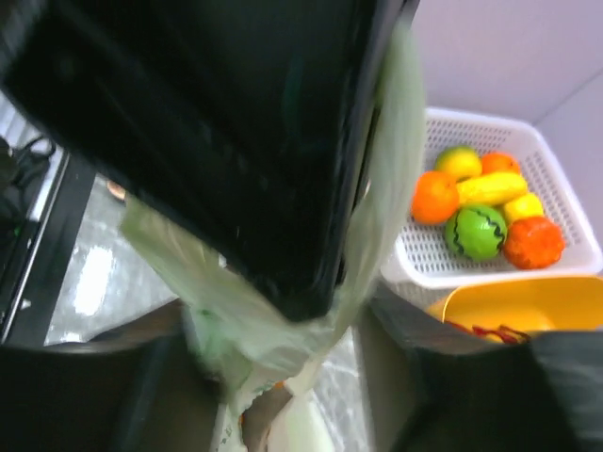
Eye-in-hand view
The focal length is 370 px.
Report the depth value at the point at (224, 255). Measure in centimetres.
The point at (224, 255) sits about 8 centimetres away.
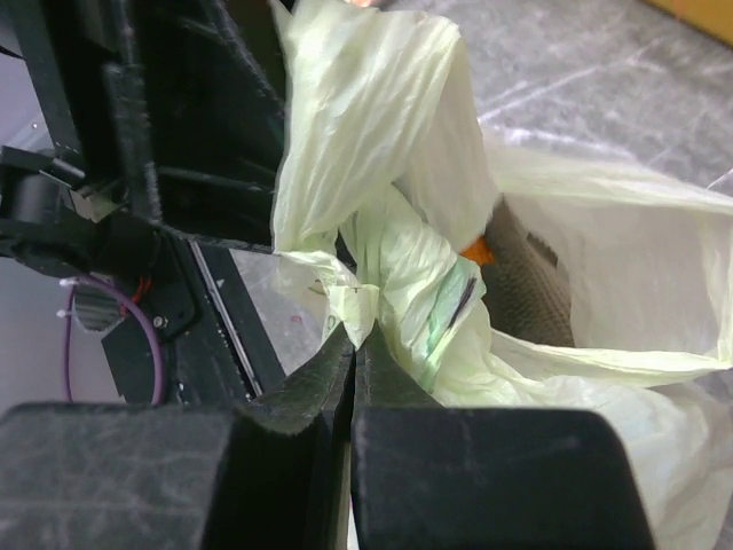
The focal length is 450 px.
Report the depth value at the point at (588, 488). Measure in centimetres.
The point at (588, 488) sits about 3 centimetres away.
